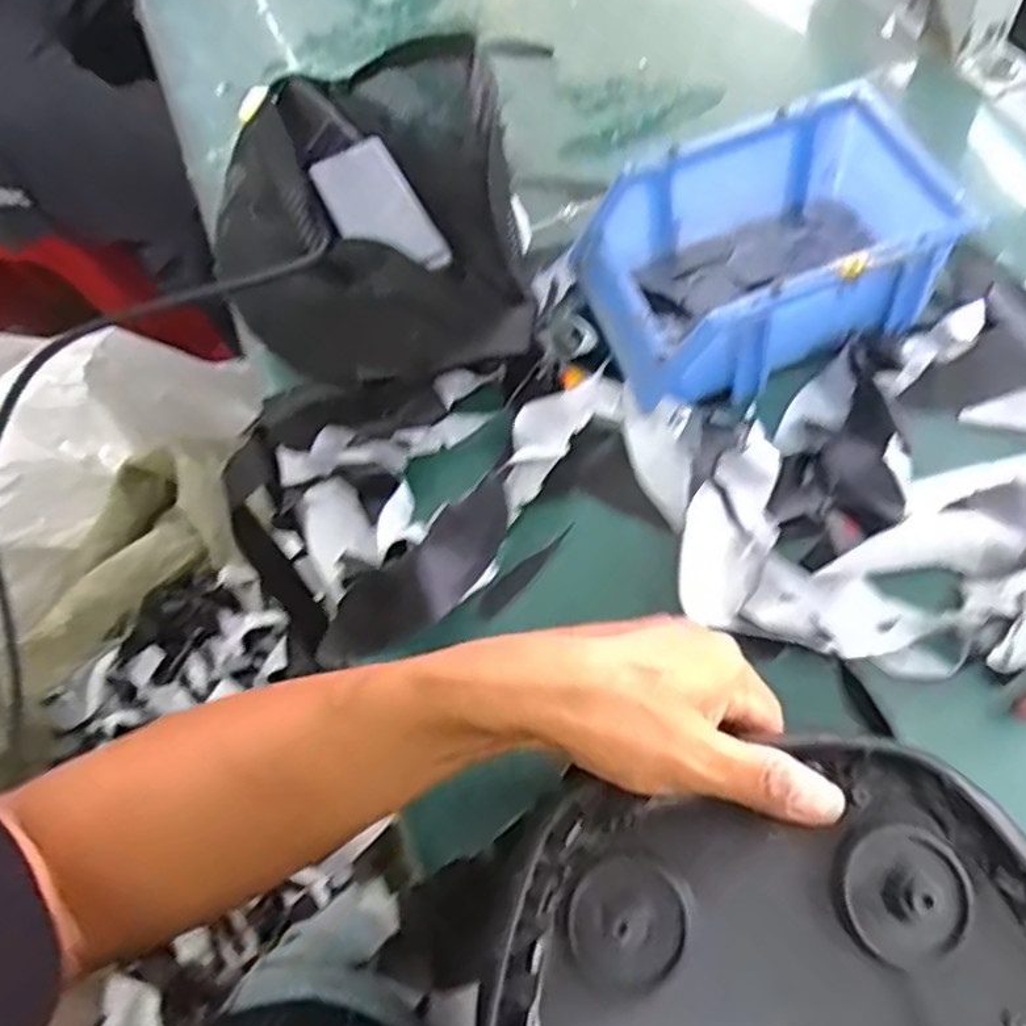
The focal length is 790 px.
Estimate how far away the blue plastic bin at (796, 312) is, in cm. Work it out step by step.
Endpoints: (597, 328), (947, 170)
Real span ~ 20.5 cm
Span in the image = sqrt((947 - 597)**2 + (328 - 170)**2) = 384 px
Depth = focal length * real span / span in the image = 790 * 20.5 / 384 = 42.2 cm
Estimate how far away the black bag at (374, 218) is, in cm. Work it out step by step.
Endpoints: (405, 41), (405, 381)
Real span ~ 20.1 cm
Span in the image = 381 - 41 = 340 px
Depth = focal length * real span / span in the image = 790 * 20.1 / 340 = 46.7 cm
